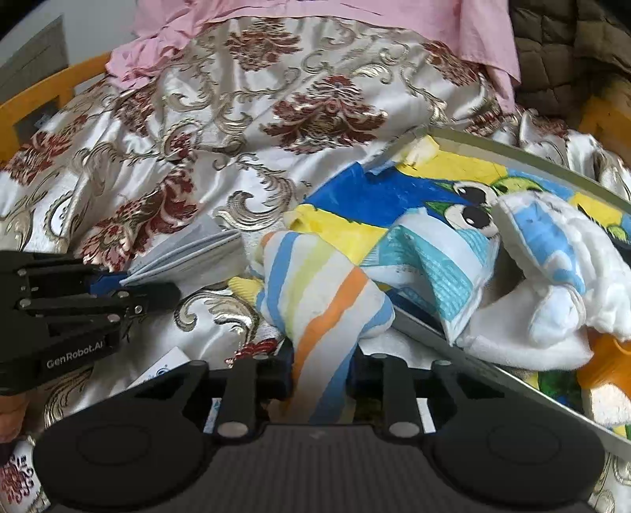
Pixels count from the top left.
Is the striped towel @ (323, 292) out past 2 inches from the camera? (Y/N)
Y

Estimate depth: the metal tray @ (491, 145).
Approx. 10.8 inches

From where this photo was taken, how far away is the mask @ (189, 252)?
Approx. 6.7 inches

How far from the camera would you say the surface at (327, 385) is?
Approx. 4.2 inches

camera to the surface at (295, 163) distance pls
Approx. 13.0 inches

Say the depth of the teal patterned cloth @ (438, 264).
Approx. 5.6 inches

Say how much deeper the surface at (129, 107) sits than the surface at (407, 201).
Approx. 3.3 inches

